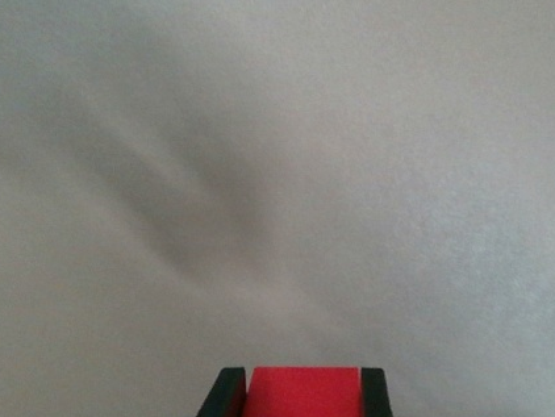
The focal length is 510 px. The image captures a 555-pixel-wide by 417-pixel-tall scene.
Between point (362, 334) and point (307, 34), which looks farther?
point (362, 334)

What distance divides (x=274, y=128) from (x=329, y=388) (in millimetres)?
120

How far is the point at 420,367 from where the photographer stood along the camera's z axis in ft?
0.864

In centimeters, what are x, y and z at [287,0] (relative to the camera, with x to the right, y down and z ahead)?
(0.5, -8.6, 21.4)

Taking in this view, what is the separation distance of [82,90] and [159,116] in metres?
0.033

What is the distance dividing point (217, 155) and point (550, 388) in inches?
8.67

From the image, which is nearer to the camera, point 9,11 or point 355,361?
point 9,11

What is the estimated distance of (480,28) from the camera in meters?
0.215

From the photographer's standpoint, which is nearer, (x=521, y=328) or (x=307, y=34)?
(x=307, y=34)

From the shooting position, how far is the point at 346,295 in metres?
0.252

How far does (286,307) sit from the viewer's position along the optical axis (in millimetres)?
254

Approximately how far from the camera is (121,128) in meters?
0.232

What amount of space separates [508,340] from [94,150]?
0.226 meters

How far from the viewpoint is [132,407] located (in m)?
0.270

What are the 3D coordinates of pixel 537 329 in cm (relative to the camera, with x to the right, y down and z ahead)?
(13.8, 6.5, 25.6)

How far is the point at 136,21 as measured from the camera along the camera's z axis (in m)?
0.219

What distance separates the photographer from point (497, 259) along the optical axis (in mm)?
245

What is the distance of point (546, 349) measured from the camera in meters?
0.259

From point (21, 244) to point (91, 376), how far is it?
0.247 feet

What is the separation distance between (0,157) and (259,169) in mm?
113

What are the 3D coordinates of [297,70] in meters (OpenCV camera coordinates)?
(0.009, -0.059, 0.222)
